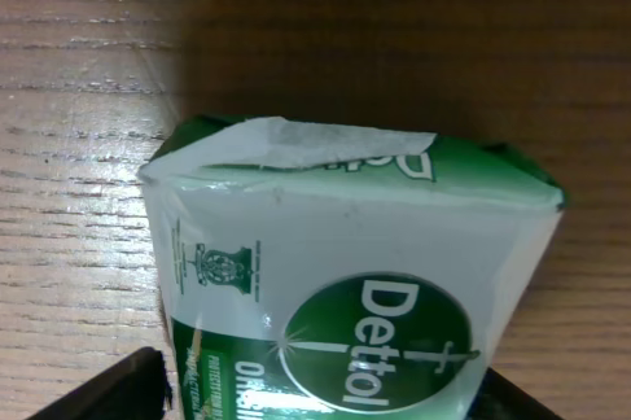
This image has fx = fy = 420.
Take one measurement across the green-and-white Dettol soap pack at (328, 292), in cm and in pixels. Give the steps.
Physical span ≈ 5.0 cm
Endpoints: (162, 292), (521, 292)
Span in the image = 521 - 162 = 359 px
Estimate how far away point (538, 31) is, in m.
0.065
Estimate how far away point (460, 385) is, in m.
0.065
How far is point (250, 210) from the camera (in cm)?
5.1
